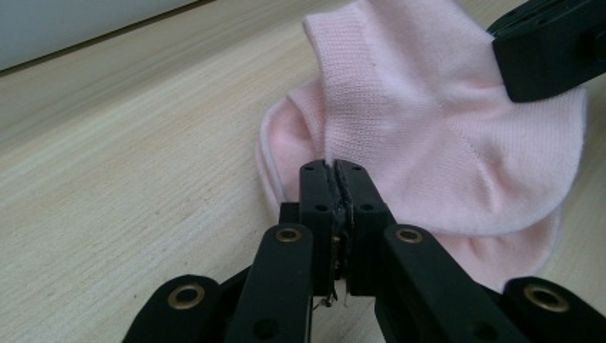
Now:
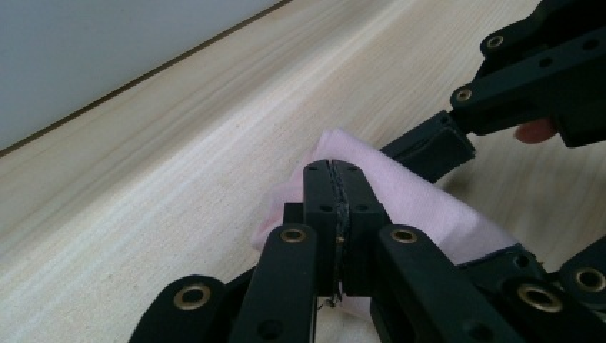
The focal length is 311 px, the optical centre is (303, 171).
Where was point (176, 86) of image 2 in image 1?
[164, 36]
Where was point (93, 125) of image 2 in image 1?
[82, 61]
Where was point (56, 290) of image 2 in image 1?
[19, 190]
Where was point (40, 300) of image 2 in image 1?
[3, 196]
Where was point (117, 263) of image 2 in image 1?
[80, 173]
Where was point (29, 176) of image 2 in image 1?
[16, 96]
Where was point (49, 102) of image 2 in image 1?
[41, 30]
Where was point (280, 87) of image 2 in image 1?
[262, 44]
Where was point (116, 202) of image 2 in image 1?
[89, 124]
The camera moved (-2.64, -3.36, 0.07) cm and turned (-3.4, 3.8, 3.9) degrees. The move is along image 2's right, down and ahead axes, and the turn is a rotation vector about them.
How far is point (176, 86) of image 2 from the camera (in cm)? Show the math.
In image 1: (164, 36)
Lens distortion: small
With the camera's turn undone = (164, 36) rotated by (3.4, -3.8, -3.9) degrees = (124, 20)
Shift in y = 20 - 86 = -66 px
Pixels from centre = 20 - 171 = -151 px
Depth = (focal length * move down - pixels from centre * move ahead) / shift = (311 * (-3.36) - (-151) * 0.07) / (-66) = (-1044.96 - (-10.57)) / (-66) = -1034.39 / (-66) = 15.7 cm
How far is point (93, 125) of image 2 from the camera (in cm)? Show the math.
In image 1: (82, 61)
Lens distortion: small
With the camera's turn undone = (82, 61) rotated by (3.4, -3.8, -3.9) degrees = (35, 51)
Shift in y = 51 - 125 = -74 px
Pixels from centre = 51 - 171 = -120 px
Depth = (focal length * move down - pixels from centre * move ahead) / shift = (311 * (-3.36) - (-120) * 0.07) / (-74) = (-1044.96 - (-8.4)) / (-74) = -1036.56 / (-74) = 14.0 cm
